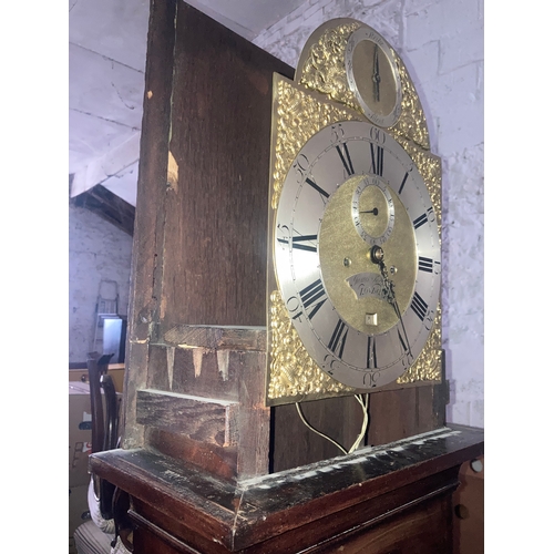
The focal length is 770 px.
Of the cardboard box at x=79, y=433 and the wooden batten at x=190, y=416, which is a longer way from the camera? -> It's the cardboard box.
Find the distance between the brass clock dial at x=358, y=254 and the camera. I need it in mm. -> 868 mm or so.
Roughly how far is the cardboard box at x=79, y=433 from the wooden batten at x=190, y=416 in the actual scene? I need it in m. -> That's roughly 1.220 m.
